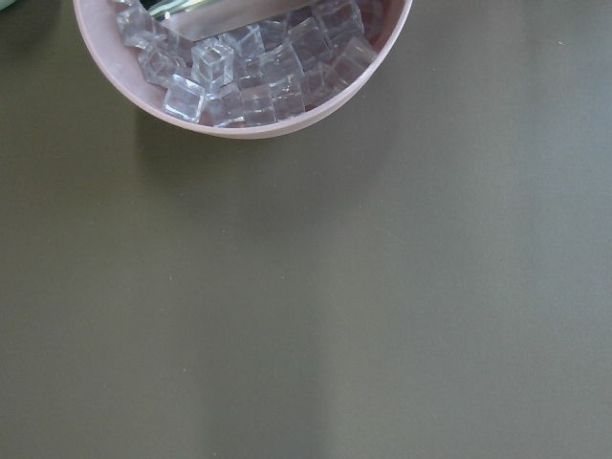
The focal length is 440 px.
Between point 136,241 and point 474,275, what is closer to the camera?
point 474,275

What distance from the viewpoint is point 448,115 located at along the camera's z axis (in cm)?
32.8

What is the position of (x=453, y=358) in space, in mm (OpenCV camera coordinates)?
(105, 93, 316)

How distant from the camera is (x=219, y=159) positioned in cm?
33.9

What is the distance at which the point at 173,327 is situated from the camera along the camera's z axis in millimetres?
333

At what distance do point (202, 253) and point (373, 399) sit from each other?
16.5cm

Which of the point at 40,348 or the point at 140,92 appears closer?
the point at 140,92

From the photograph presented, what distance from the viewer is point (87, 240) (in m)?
0.343

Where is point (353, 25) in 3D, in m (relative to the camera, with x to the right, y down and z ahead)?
(0.029, -0.126, 0.274)

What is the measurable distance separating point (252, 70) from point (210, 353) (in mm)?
204

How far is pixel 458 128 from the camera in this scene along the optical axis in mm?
327

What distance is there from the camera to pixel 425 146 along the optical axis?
328 millimetres

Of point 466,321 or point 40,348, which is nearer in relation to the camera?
point 466,321

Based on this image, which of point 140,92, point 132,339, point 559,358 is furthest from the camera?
point 132,339

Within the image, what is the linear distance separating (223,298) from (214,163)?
10.4 centimetres

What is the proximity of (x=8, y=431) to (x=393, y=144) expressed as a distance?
36.6 cm

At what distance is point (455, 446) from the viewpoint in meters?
0.312

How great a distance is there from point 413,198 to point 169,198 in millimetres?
185

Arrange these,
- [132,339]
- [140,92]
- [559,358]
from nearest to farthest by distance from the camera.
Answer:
[140,92], [559,358], [132,339]

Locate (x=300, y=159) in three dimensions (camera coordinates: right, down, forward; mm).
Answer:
(-5, -52, 334)

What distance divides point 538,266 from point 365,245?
0.124m

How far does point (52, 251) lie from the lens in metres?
0.344

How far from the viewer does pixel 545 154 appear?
0.321m
